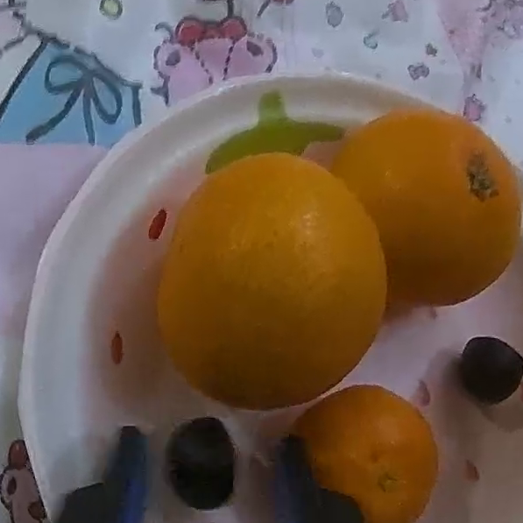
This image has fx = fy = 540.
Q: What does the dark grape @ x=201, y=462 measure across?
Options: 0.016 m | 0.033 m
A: 0.016 m
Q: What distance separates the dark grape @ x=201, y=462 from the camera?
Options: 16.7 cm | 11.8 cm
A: 11.8 cm
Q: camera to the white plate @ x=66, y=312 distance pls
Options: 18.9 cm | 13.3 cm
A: 13.3 cm
